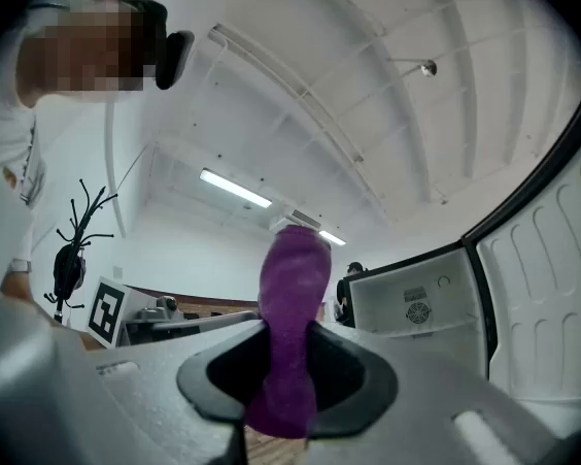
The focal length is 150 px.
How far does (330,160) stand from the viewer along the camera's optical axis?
267.9 centimetres

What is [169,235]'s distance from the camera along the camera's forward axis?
284.1 cm

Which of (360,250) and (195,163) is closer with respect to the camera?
(195,163)

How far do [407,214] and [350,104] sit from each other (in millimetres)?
3318

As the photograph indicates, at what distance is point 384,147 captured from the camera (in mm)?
2390

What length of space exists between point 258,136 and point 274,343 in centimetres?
278.2

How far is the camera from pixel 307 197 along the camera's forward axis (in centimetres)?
342.0

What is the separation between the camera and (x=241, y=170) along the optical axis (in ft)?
9.103

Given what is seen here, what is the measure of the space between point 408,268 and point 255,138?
105.34 inches

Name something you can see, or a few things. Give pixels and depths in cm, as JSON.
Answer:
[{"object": "cloth", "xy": [293, 287], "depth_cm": 9.9}]

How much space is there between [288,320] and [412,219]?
15.446 feet

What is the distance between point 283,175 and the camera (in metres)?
2.932

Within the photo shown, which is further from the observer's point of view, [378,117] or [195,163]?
[195,163]

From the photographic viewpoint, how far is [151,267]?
2.378m

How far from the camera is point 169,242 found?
2.784 metres

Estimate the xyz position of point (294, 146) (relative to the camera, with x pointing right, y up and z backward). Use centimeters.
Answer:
(6.1, 144.7, -246.5)

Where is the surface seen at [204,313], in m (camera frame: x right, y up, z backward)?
(-1.730, -1.613, -2.641)

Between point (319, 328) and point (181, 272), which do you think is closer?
point (319, 328)
